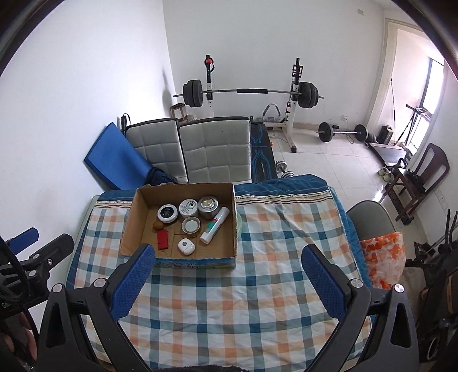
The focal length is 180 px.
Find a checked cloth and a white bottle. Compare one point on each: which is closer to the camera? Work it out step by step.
Checked cloth: pixel (258, 315), depth ≈ 39.6 cm
White bottle: pixel (207, 235), depth ≈ 53.4 cm
Comparison: 39.6 < 53.4
Answer: checked cloth
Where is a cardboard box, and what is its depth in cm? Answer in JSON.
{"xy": [137, 231], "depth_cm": 53.2}
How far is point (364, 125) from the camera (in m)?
2.14
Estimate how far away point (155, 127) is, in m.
0.96
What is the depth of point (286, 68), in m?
1.67
